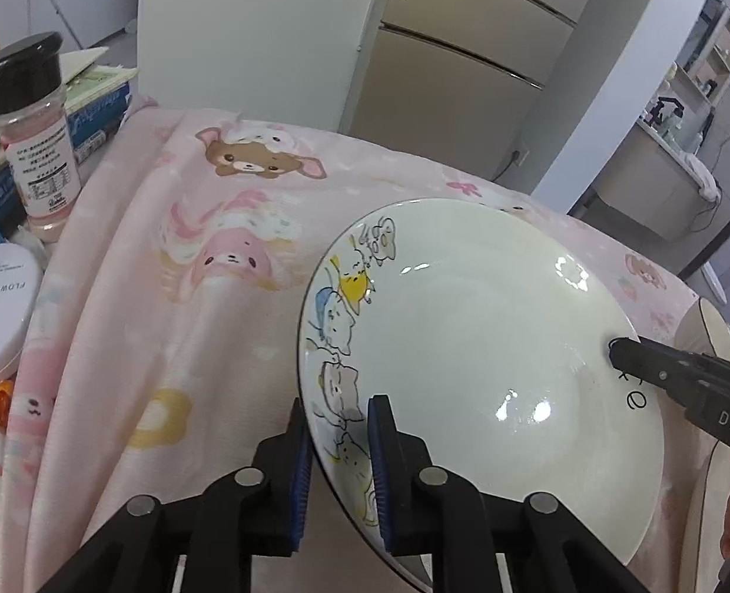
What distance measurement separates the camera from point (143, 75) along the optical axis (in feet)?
3.831

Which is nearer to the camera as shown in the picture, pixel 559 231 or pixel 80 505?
pixel 80 505

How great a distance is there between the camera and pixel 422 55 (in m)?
0.821

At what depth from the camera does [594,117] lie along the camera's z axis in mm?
998

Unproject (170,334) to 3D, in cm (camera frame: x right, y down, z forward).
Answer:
(-7.2, 1.4, 12.0)

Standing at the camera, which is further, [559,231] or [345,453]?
[559,231]

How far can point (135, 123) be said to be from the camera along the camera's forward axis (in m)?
0.183

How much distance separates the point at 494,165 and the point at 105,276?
4.053 feet

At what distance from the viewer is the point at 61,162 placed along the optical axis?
0.118 metres

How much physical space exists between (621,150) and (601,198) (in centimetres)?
25.5

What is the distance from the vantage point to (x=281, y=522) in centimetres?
6.3

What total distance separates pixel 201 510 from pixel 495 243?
196 mm

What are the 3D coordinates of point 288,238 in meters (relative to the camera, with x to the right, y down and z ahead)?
(-0.038, -0.029, 0.178)

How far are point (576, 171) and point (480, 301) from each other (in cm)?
138.5

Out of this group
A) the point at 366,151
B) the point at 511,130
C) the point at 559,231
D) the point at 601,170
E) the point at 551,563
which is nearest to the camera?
the point at 551,563

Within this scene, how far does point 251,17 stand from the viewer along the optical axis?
1.062 m

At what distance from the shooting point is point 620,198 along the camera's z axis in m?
1.297

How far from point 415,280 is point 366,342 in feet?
0.156

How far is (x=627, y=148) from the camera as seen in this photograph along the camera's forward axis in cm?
112.4

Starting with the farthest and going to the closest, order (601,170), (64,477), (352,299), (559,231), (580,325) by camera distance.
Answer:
(601,170) > (559,231) > (580,325) > (352,299) > (64,477)

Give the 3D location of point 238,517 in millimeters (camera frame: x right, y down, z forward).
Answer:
(-25, 44, 59)

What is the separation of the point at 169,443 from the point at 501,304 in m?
0.175

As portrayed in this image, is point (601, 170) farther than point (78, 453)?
Yes
